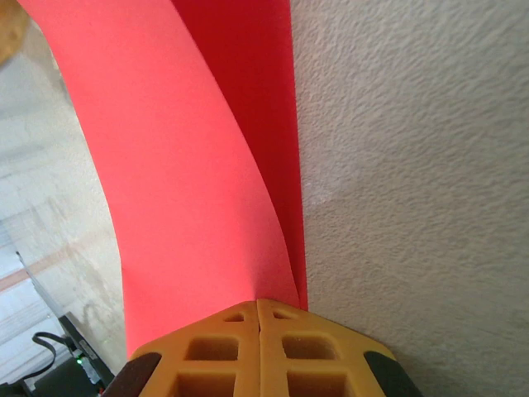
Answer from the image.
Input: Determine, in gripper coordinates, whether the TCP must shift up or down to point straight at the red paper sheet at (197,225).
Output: It's up.
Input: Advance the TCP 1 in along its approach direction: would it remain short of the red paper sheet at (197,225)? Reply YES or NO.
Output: NO
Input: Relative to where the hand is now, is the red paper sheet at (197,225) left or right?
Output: Looks like left.
